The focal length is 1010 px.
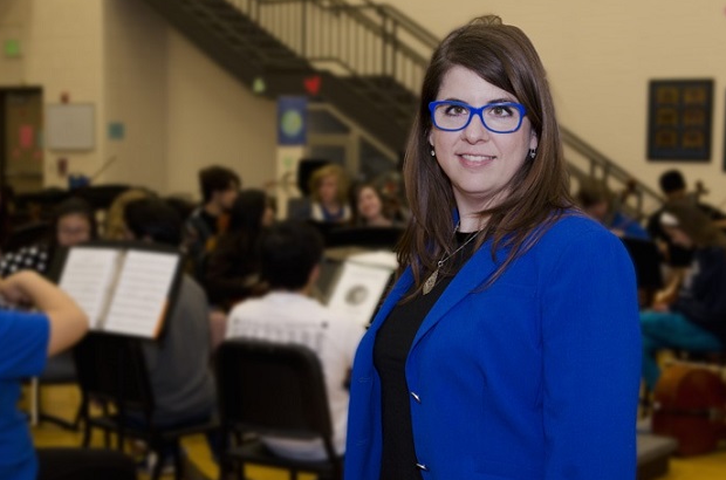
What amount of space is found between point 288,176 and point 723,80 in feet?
16.1

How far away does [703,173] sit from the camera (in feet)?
37.3

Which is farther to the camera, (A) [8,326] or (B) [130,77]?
(B) [130,77]

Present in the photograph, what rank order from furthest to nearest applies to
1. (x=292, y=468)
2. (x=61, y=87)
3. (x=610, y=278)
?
(x=61, y=87) → (x=292, y=468) → (x=610, y=278)

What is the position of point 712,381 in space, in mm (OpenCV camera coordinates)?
(2089, 843, 6026)

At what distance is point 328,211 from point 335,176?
0.28 metres

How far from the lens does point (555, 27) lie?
1066cm

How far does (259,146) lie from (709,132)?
20.0ft

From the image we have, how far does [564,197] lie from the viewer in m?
1.62

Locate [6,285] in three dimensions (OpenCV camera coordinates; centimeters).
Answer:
(-99, 13, 280)

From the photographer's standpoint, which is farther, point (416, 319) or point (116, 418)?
point (116, 418)

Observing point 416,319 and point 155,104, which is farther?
point 155,104

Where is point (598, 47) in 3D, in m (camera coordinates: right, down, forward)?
(2.70, -2.21, 11.52)

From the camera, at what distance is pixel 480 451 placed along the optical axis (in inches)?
60.7

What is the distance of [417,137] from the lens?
1.88 meters

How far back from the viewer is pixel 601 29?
446 inches

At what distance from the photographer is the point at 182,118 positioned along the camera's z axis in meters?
14.8

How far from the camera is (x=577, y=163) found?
12.1 metres

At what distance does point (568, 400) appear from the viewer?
4.81 feet

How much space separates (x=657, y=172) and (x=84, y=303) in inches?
353

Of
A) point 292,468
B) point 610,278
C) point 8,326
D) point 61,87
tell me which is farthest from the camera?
point 61,87

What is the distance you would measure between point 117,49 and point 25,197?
3.05m

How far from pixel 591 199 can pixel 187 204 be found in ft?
16.9
